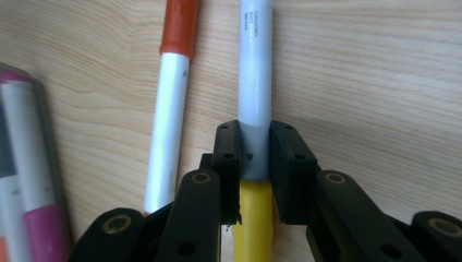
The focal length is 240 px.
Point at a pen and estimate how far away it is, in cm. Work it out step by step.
Pixel: (175, 12)
Endpoints: (156, 105), (183, 108)
Apparent span = √((183 - 156)² + (108 - 105)²) = 27 px
Physical span ≈ 1.4 cm
Distance = focal length · physical span / apparent span = 240 · 1.4 / 27 = 12.4 cm
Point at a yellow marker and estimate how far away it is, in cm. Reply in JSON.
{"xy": [252, 234], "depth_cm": 8.8}
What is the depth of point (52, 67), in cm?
16.2
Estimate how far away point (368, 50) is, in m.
0.106
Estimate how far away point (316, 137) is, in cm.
11.1
